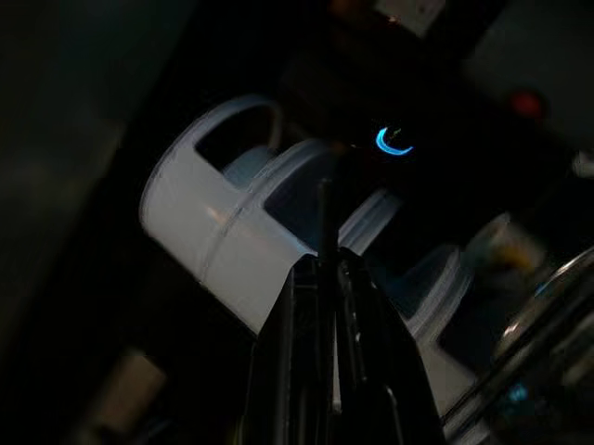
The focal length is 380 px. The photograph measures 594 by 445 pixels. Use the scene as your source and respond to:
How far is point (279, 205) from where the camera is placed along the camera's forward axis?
1.347 feet

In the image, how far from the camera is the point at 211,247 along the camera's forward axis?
1.339ft

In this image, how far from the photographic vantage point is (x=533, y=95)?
1.363 feet

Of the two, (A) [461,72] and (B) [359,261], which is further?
(A) [461,72]

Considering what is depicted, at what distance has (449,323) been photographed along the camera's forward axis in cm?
37.2

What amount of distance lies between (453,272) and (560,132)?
0.209 m

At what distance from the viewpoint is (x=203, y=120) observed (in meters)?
0.430

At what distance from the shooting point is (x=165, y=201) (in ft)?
1.407

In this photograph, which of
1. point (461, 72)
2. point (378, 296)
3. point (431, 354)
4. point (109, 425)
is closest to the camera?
point (378, 296)

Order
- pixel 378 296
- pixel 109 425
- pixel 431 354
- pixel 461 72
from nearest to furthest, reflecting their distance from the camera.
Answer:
1. pixel 378 296
2. pixel 431 354
3. pixel 461 72
4. pixel 109 425

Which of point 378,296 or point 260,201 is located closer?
point 378,296

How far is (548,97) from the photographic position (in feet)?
1.342

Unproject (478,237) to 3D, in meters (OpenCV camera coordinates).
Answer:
(0.247, 0.025, 0.517)

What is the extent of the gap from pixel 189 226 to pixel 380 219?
211mm

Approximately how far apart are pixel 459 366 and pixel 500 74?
1.044 ft

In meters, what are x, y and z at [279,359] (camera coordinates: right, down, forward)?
(-0.004, 0.025, 0.068)

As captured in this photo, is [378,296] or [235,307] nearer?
[378,296]

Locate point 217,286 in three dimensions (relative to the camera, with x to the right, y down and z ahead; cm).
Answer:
(-9.3, 7.5, 42.7)

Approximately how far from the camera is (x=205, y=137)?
0.428m

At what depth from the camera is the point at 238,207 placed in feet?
1.297

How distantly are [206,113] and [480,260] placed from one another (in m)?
0.378

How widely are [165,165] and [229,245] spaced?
120 millimetres

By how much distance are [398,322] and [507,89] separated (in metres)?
0.444
